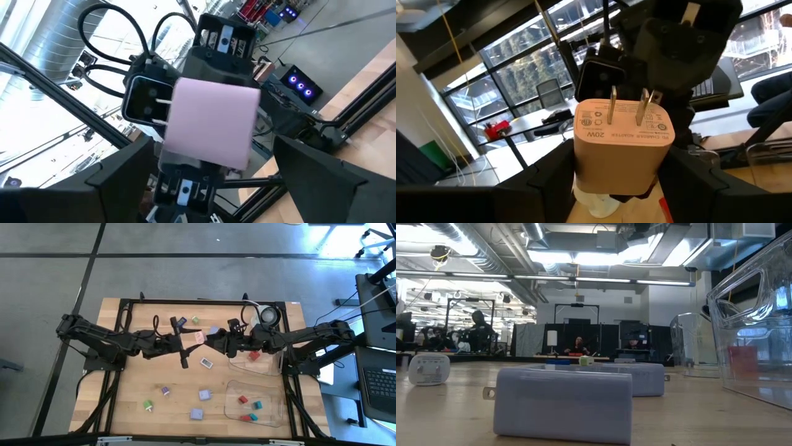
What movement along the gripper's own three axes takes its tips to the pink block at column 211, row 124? 0.1 in left, 0.5 in up, 0.1 in back
